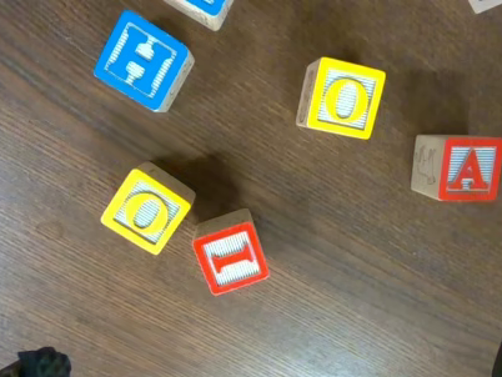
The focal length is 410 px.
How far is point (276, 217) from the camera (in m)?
0.220
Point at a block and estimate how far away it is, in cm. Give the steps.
Position in the image: (341, 88)
Endpoints: (332, 132), (348, 63)
Size in pixels = √((348 − 332)² + (132 − 63)²) = 71 px
Actual size ≈ 3.0 cm
Distance from the camera = focal length × actual size / size in pixels = 410 × 3.0 / 71 = 17.3 cm
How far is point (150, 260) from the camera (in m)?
0.219
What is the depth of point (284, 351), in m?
0.241
